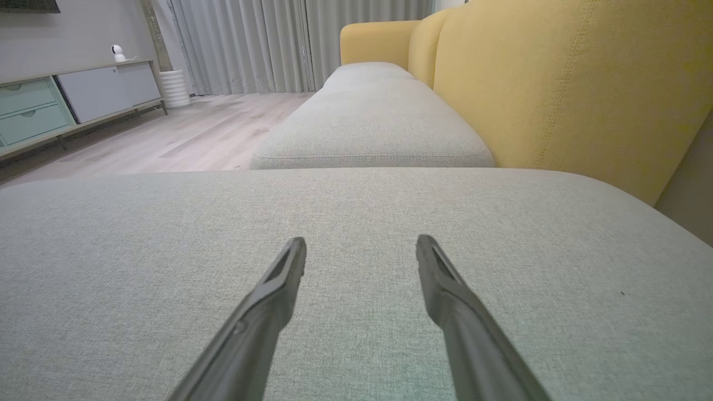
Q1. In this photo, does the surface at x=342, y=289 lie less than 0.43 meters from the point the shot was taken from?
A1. Yes

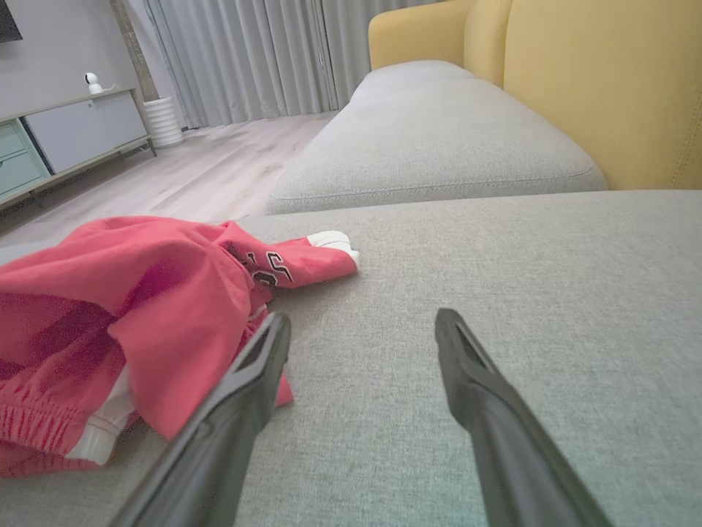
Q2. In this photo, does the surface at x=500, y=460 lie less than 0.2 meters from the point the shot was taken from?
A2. Yes

